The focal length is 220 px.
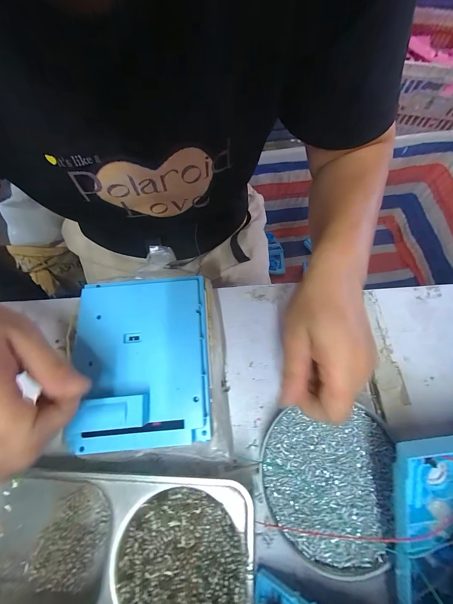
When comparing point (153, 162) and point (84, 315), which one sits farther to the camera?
point (84, 315)

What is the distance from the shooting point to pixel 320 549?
193 mm

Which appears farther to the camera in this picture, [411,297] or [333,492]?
[411,297]

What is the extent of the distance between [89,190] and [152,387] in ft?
0.581

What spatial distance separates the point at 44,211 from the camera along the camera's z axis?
0.558 metres

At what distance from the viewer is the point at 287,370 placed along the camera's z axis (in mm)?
184

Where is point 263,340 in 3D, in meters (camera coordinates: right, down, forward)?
(0.045, 0.047, 0.275)

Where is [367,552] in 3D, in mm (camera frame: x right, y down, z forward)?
(120, 214, 192)

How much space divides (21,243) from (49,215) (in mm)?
93

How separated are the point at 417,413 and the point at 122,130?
0.373 m

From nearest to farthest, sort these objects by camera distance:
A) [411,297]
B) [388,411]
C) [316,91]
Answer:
[316,91]
[388,411]
[411,297]

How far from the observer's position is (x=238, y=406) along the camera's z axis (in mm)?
251

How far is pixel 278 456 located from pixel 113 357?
0.187m

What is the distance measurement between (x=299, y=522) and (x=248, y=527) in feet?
0.172

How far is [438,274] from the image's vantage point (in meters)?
0.900

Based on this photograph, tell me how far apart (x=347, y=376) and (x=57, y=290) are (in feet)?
2.461

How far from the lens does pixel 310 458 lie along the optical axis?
22.5cm

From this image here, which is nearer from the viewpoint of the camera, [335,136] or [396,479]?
[396,479]

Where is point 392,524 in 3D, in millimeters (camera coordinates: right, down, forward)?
(146, 196, 198)

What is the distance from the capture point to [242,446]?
0.237m

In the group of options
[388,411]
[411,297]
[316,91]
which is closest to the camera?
[316,91]

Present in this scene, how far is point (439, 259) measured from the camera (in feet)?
2.946

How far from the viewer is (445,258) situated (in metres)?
0.868
